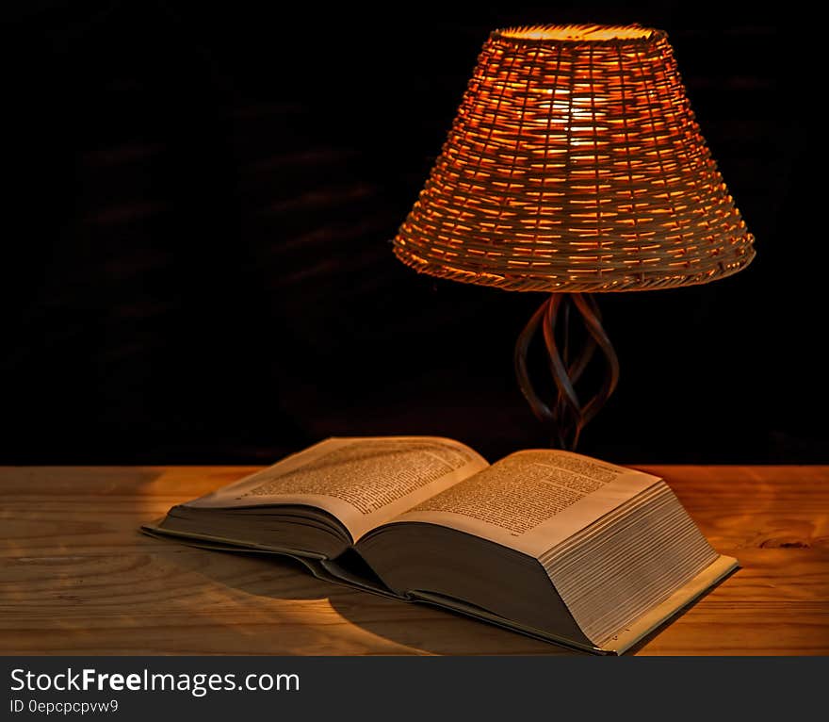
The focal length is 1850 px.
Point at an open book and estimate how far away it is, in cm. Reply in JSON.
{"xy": [473, 535], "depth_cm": 121.7}
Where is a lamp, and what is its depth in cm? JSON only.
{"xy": [575, 192], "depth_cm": 125.9}
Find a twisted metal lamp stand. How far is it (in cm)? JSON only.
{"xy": [566, 365], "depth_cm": 143.4}
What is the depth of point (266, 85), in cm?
155.6
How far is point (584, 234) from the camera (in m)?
1.257
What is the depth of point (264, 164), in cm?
157.0
